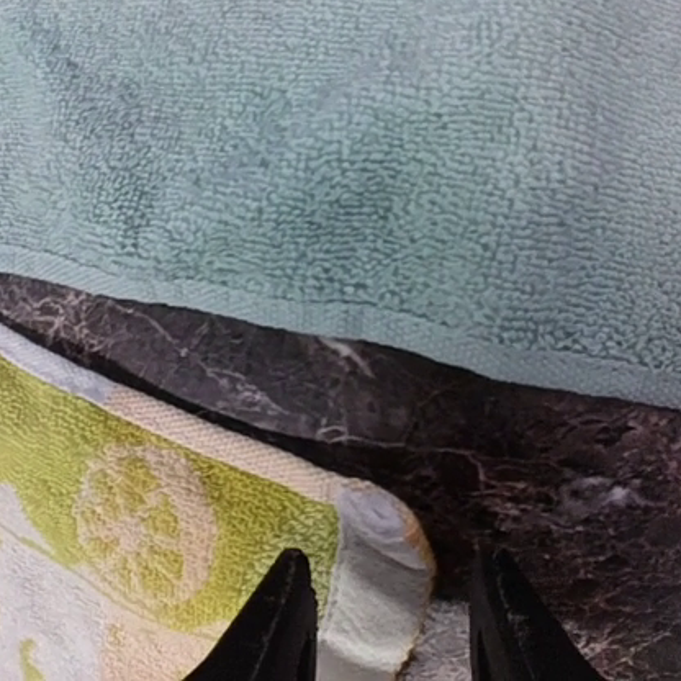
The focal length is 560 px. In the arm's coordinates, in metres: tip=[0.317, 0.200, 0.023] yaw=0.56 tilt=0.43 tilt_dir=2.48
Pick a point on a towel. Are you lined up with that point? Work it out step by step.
Towel: at (593, 144)
Spot straight below the gripper: (398, 555)
Error right in the image ≈ 0.035 m
Error up in the image ≈ 0.076 m
Image right, in the arm's axes = (cos(yaw), sin(yaw)) = (cos(0.56), sin(0.56)) = (0.847, 0.531)
Image up, in the arm's axes = (-sin(yaw), cos(yaw)) = (-0.531, 0.847)
Move = error right * image right + error up * image up = 0.035 * (0.847, 0.531) + 0.076 * (-0.531, 0.847) = (-0.011, 0.083) m
New position = tip + move = (0.317, 0.200) + (-0.011, 0.083) = (0.306, 0.283) m
Distance to move = sqrt((-0.011)^2 + 0.083^2) = 0.084 m
Lined up (within 0.02 m)? 0.084 >= 0.02, so no
